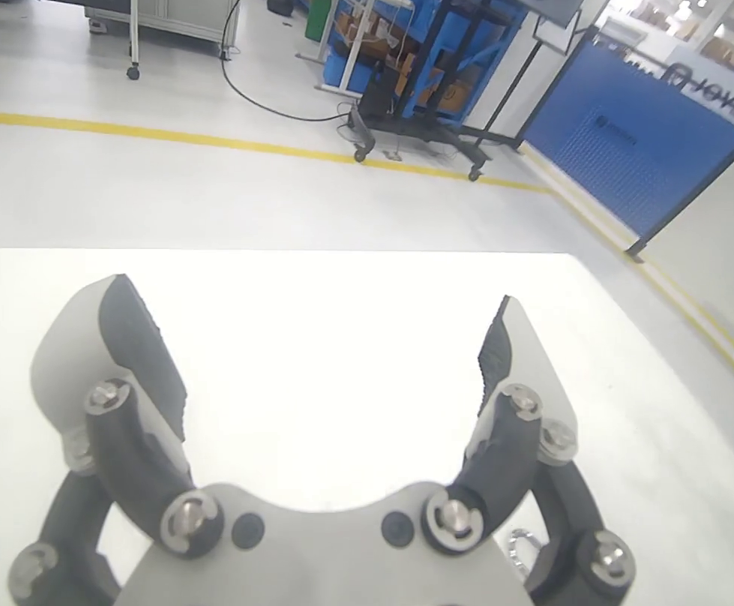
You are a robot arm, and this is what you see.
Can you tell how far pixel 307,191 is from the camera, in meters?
Roughly 1.801 meters.

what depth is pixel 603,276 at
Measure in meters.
I'd say 2.442 meters.

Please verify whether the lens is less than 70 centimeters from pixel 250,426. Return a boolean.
True

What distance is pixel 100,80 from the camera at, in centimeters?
About 178.5 centimeters from the camera.

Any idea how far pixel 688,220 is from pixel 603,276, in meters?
My estimate is 0.787 meters.

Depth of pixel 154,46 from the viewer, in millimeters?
Roughly 2297 millimeters from the viewpoint.

